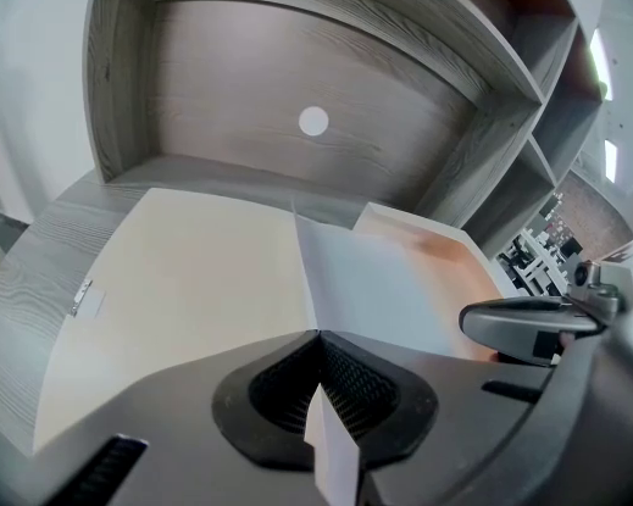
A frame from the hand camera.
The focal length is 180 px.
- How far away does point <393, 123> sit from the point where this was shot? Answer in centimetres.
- ~27.6 centimetres
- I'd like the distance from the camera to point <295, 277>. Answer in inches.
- ~7.2 inches
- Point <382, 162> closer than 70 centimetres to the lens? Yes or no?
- yes
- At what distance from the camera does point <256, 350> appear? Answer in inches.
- ~3.4 inches
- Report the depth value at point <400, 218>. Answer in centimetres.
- ~24.7 centimetres
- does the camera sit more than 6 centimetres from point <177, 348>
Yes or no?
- yes
